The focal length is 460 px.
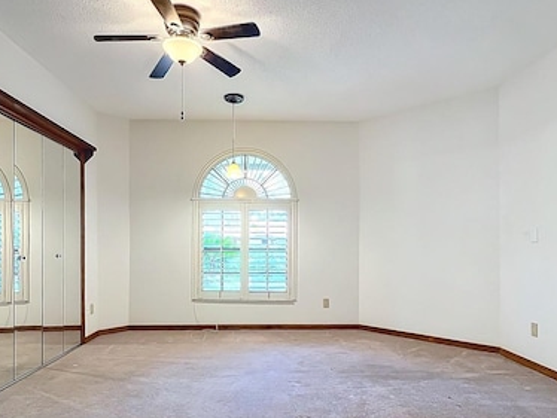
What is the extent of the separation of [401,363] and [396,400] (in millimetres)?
1117

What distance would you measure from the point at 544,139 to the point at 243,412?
138 inches

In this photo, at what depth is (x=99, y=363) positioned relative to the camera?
428 cm

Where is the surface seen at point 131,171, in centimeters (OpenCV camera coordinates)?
(-196, -48, 613)

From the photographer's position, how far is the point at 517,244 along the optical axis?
15.1 feet

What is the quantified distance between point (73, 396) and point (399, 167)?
4.44 meters

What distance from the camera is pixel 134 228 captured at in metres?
6.07

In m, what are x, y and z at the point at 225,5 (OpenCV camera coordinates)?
(-0.36, -1.36, 3.22)

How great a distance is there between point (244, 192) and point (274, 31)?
2.87 m

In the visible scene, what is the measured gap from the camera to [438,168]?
18.1ft

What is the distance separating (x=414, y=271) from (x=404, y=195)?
0.95m

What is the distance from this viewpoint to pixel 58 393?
11.1 ft

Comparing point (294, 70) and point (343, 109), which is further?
point (343, 109)

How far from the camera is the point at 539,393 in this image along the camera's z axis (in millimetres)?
3524

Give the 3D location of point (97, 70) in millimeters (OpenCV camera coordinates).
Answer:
(-1692, -1274, 4365)

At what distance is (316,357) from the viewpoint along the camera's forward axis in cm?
462

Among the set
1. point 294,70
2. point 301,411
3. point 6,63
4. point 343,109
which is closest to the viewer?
point 301,411

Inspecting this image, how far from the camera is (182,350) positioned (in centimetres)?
486

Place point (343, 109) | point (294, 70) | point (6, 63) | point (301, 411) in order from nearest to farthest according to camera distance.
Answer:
point (301, 411), point (6, 63), point (294, 70), point (343, 109)

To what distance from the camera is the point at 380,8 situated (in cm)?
331

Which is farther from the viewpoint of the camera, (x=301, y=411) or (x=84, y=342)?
(x=84, y=342)

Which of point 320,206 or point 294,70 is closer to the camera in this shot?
point 294,70

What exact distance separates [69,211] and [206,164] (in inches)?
76.7
